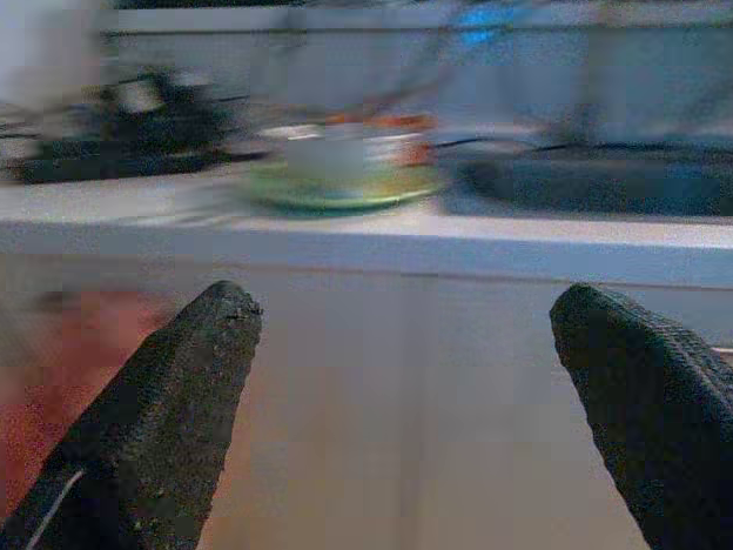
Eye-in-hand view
### Does point column 600, row 255 fall at a range of less than 0.25 metres from the camera? (Y/N)
N

### Does point column 343, row 21 fall at a range of less than 0.32 metres from the camera? (Y/N)
N

### Does point column 165, row 406 fall at a range of less than 0.03 metres from the camera? (Y/N)
N

